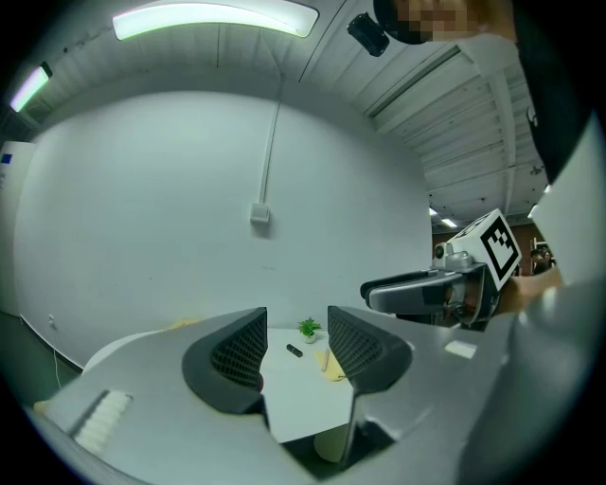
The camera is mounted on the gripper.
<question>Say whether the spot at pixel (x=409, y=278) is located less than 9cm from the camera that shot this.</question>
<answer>No</answer>
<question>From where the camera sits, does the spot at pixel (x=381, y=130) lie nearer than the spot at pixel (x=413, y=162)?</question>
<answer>Yes</answer>
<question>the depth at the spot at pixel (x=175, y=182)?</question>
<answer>About 55.5cm</answer>
